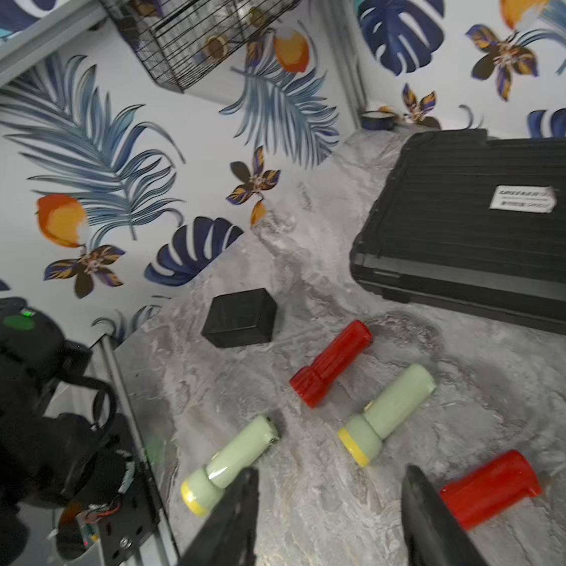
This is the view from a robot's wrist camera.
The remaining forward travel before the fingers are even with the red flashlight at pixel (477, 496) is 0.133 meters.
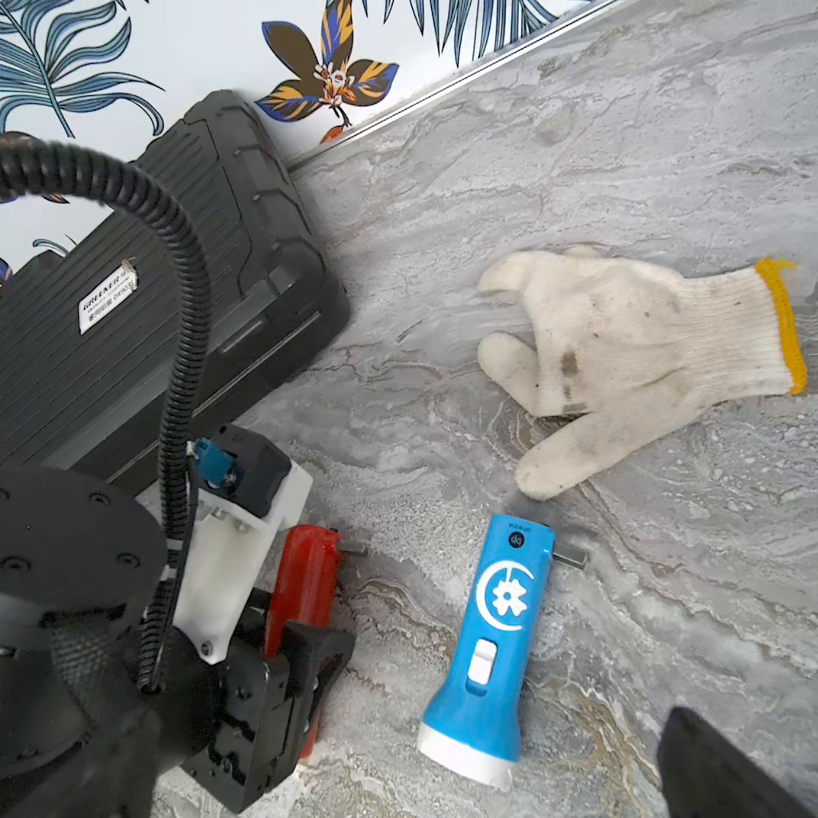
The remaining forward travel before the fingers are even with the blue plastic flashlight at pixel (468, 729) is 0.095 meters.
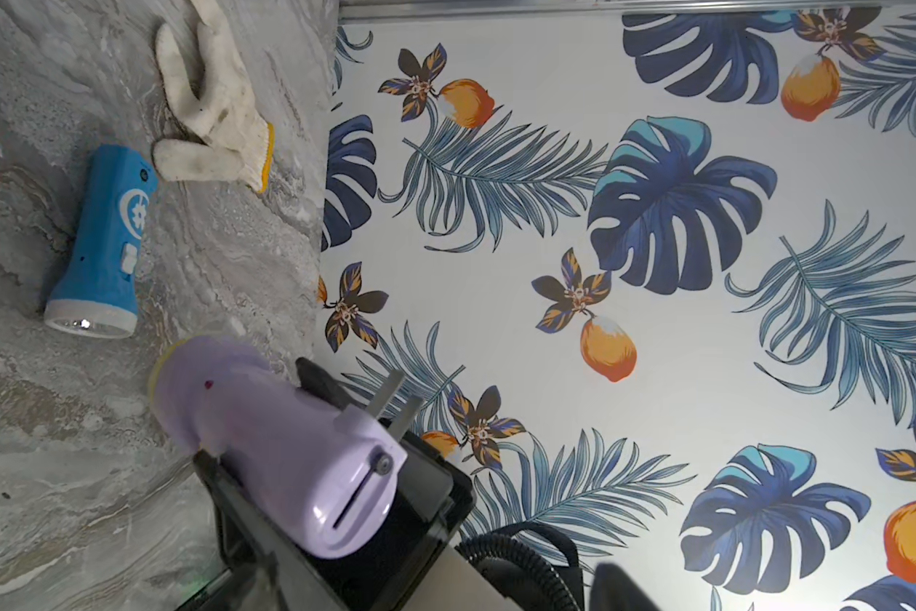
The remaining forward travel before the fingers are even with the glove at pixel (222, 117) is 0.387 meters.
